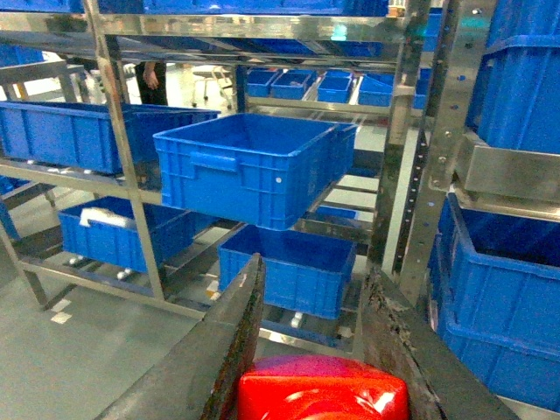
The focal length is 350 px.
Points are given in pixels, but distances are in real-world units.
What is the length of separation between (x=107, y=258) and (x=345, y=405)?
1433 mm

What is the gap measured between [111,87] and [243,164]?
1.327 ft

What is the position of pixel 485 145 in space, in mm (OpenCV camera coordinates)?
(309, -113, 540)

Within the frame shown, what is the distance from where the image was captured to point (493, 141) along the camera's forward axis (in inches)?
21.60

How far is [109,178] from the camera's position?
39.62 inches

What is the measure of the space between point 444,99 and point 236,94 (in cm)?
100.7

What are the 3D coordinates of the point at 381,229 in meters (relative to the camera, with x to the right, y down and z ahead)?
(0.209, 0.024, 0.769)

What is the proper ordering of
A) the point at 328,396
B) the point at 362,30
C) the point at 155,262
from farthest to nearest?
1. the point at 155,262
2. the point at 362,30
3. the point at 328,396

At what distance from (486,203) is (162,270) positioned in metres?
0.916

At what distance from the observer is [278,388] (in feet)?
0.215

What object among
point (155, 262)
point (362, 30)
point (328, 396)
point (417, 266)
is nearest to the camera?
point (328, 396)

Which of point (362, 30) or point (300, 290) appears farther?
point (300, 290)

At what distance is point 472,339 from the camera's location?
0.745 m

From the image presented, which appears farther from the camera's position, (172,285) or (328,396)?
(172,285)

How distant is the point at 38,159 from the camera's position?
1103 mm

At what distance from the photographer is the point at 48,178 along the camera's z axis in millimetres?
1044

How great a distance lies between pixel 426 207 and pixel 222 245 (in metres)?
0.680

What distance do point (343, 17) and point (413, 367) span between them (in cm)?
68.1

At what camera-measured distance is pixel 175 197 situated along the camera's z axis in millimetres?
786

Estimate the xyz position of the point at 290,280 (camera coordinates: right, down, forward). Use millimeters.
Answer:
(17, 195, 1106)

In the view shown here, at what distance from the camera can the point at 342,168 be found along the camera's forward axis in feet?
3.879

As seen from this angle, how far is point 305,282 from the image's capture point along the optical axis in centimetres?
109.0

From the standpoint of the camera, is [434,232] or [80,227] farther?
[80,227]
